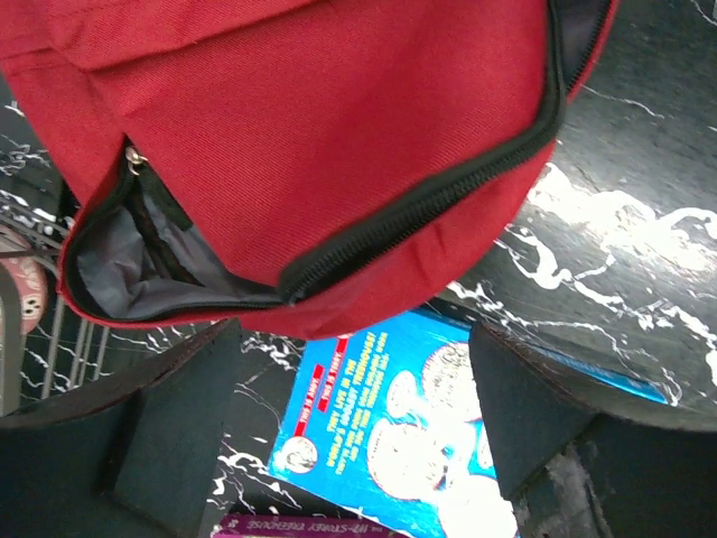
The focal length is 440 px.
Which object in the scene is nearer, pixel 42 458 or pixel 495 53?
pixel 42 458

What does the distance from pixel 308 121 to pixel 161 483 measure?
171 millimetres

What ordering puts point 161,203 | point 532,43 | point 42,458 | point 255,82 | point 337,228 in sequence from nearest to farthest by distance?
point 42,458 < point 337,228 < point 532,43 < point 255,82 < point 161,203

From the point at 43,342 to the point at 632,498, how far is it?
409 millimetres

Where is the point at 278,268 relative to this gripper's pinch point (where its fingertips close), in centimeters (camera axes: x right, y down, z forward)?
(-2.6, -2.1, 0.0)

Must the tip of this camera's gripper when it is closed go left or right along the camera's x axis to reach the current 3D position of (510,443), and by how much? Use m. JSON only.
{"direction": "right", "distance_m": 0.039}

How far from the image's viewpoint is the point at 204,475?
0.368ft

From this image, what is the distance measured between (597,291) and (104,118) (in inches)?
12.17

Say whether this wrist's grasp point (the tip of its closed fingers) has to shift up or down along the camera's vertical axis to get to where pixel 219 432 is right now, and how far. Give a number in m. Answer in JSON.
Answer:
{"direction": "down", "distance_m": 0.026}

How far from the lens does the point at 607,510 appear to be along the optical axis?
0.224 ft

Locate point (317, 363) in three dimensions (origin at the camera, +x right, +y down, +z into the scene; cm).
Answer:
(-2.6, 5.6, 26.9)

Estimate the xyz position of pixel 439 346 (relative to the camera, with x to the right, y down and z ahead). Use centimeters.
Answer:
(4.5, 4.2, 25.0)

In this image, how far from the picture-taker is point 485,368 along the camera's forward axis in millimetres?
129

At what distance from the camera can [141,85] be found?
0.237 meters

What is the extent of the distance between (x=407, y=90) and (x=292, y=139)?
0.215 feet

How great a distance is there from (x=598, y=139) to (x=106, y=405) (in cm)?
24.8

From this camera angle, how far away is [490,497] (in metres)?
0.251

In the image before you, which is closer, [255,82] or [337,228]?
[337,228]

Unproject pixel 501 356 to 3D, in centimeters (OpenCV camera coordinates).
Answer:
(3.7, 2.2, 11.5)

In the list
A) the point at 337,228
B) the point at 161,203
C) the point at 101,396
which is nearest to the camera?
the point at 101,396

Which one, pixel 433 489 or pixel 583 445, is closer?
pixel 583 445

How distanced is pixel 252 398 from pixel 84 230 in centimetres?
15.8

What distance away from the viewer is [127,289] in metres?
0.242

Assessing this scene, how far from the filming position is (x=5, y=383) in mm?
219

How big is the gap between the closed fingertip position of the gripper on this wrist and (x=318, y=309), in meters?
0.037

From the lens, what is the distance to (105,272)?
9.74 inches

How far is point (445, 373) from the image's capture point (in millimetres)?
251
